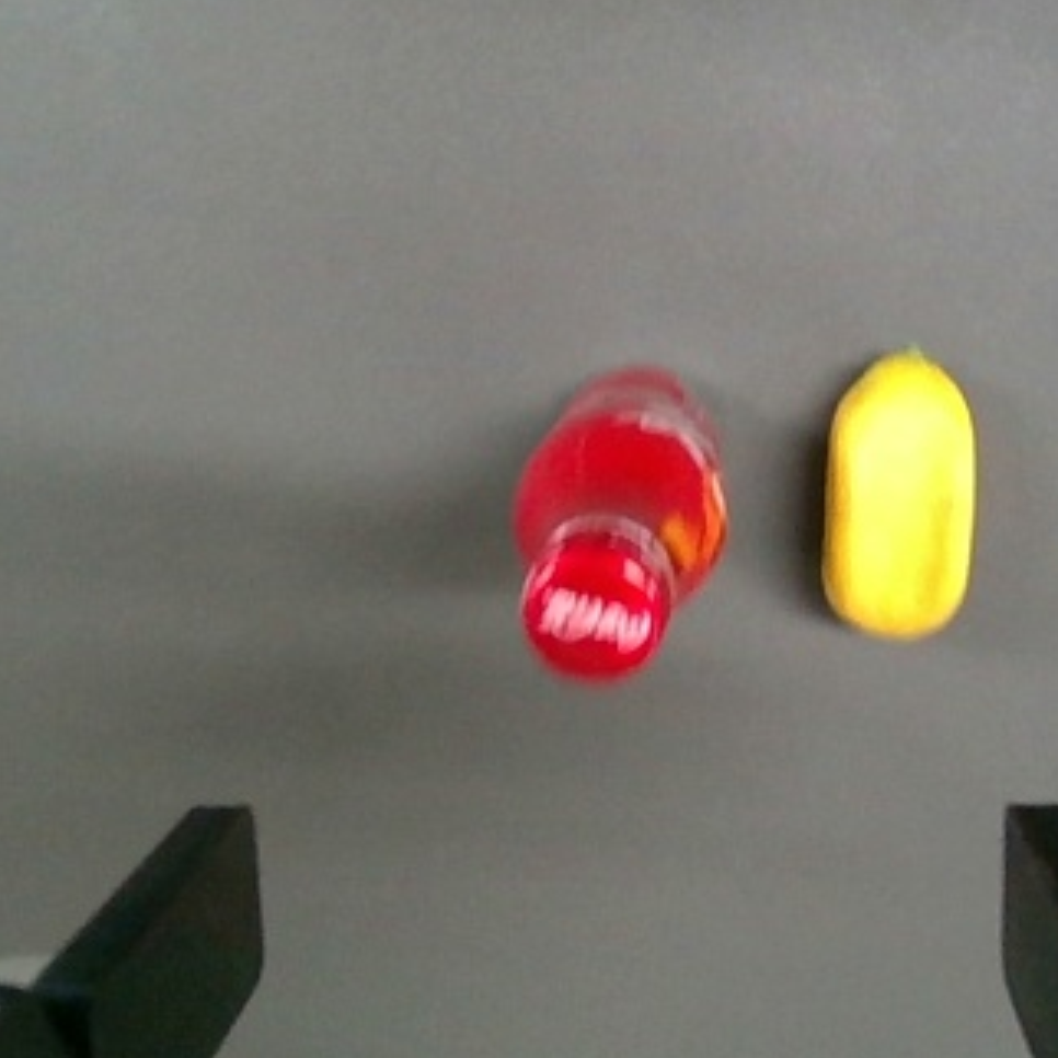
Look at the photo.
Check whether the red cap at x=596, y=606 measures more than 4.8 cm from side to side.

Nope

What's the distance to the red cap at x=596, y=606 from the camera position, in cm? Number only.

23.5

